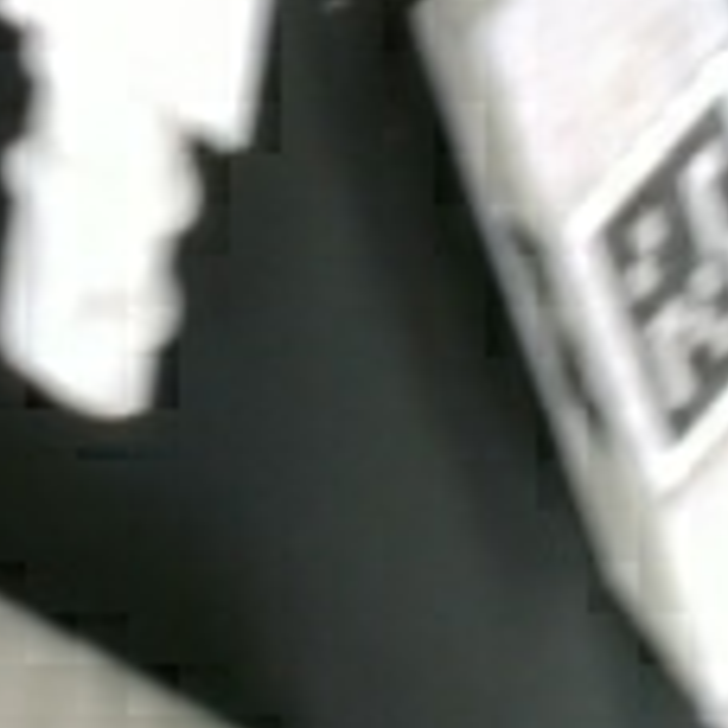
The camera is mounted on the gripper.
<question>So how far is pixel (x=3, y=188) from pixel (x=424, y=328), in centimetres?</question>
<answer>Just about 6.8 centimetres.</answer>
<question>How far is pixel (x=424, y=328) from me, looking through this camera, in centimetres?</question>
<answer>16.6 centimetres or so.</answer>
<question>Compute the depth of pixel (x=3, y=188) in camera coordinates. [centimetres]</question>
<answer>It's 15.1 centimetres away.</answer>
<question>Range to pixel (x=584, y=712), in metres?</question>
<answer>Its depth is about 0.179 metres.</answer>
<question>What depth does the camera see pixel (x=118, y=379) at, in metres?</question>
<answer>Looks like 0.137 metres.</answer>
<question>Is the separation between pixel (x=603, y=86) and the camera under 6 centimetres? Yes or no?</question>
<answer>No.</answer>
